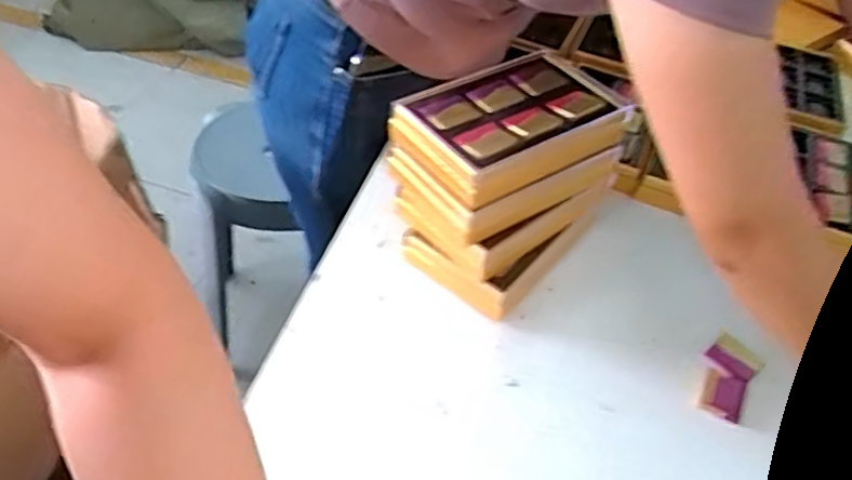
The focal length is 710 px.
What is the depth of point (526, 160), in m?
0.558
